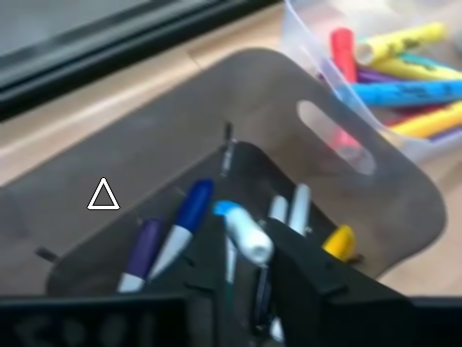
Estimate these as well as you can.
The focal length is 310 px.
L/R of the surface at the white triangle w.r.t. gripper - left
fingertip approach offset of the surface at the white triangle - 7.8 cm
